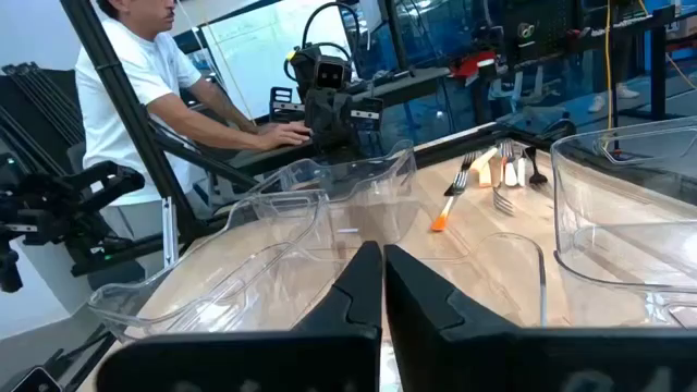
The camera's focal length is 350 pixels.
Question: how far is the spot at (440, 38) from the spot at (159, 245) in real life
(Unit: metres) No need to be exact. Answer in JSON.
Answer: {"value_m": 3.5}

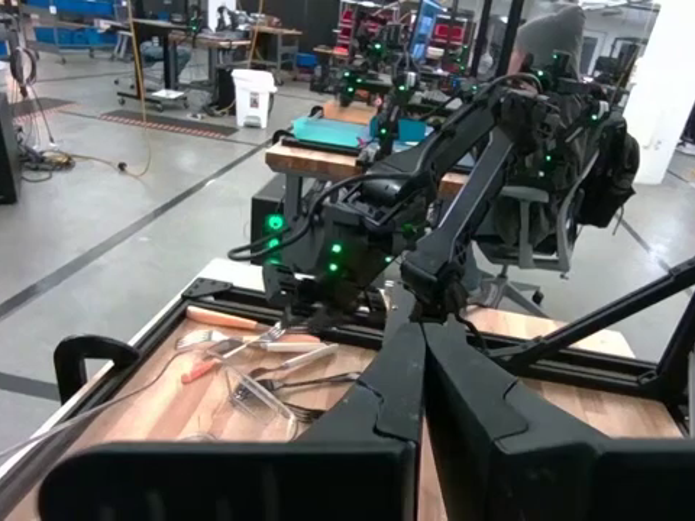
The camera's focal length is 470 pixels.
Question: how far is the spot at (106, 323) from the spot at (485, 398) in real life
(Unit: metres) No need to be exact. Answer in JSON.
Answer: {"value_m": 2.4}

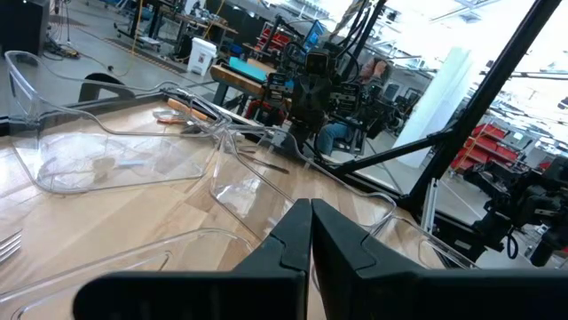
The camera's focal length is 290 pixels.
Question: how far is the spot at (101, 105) from the spot at (53, 250) in real life
(Unit: metres) No need to be exact. Answer in JSON.
Answer: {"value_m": 0.4}

